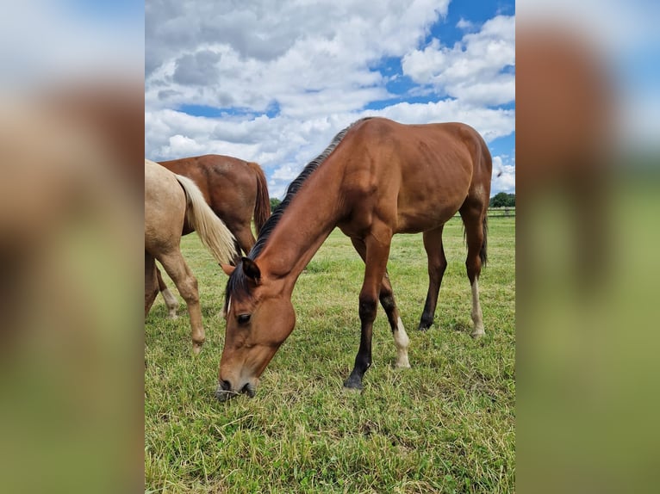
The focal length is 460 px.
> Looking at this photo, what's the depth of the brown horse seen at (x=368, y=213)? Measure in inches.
Approx. 87.3 inches.
